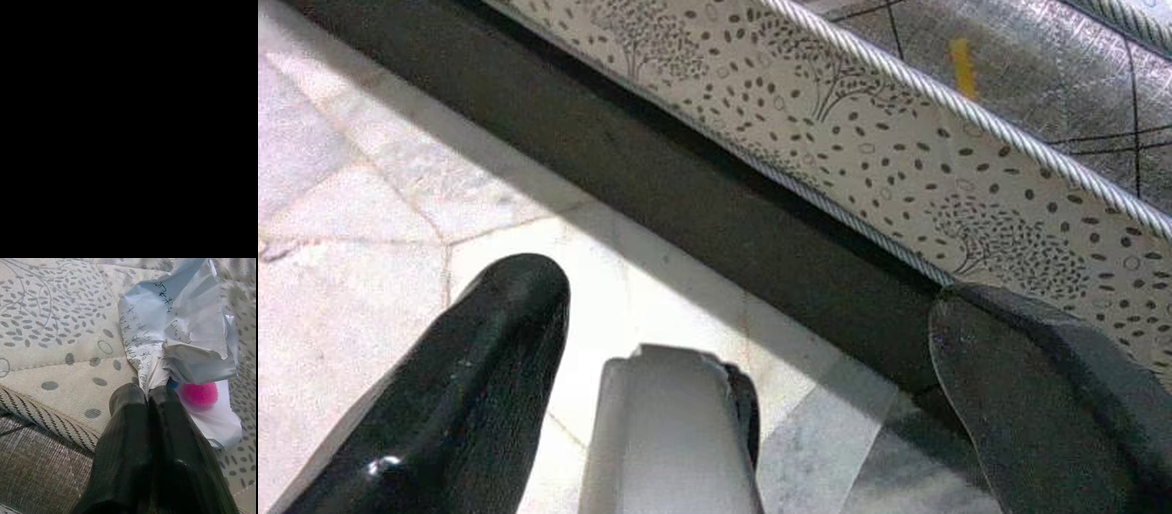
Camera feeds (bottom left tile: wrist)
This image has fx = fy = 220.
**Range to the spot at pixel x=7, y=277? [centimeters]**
About 13.6cm from the camera.

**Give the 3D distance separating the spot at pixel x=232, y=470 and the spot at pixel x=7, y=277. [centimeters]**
It's about 18.1cm.

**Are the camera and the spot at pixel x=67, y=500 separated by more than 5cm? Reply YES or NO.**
YES.

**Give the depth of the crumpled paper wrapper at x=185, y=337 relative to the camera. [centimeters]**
Its depth is about 11.6cm.

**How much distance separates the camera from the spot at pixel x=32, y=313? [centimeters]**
About 12.8cm from the camera.

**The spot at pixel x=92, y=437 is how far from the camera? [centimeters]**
Depth: 10.0cm.

